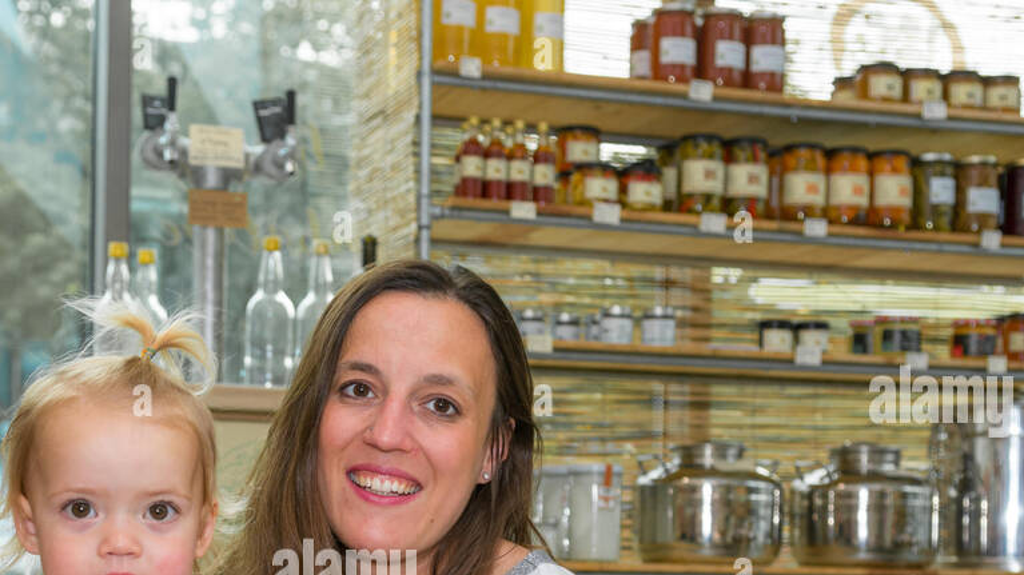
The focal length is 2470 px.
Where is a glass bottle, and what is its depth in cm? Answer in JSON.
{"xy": [269, 323], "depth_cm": 380.9}
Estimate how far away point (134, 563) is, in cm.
206.8
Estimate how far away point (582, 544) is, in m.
3.954
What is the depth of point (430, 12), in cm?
377.9
